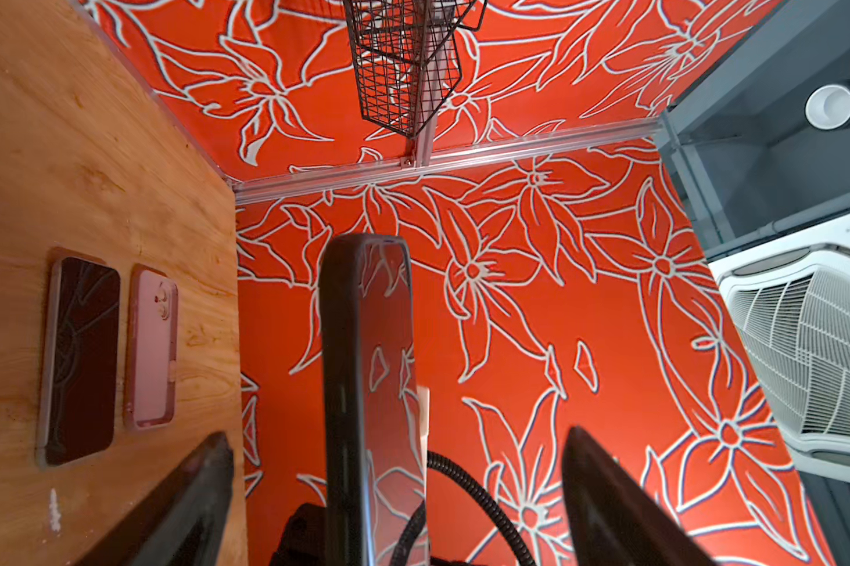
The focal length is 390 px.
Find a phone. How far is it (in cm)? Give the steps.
Position in the image: (85, 284)
Edges: (43, 360), (116, 364)
Size in the image = √((116 - 43)² + (364 - 360)²) = 73 px
Physical size ≈ 6.2 cm
Depth = focal length · physical size / size in the image = 390 · 6.2 / 73 = 33.1 cm
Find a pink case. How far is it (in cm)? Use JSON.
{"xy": [155, 296], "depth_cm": 43.6}
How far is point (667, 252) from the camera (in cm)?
80.8
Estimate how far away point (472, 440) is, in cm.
70.6
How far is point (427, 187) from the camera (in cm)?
86.2
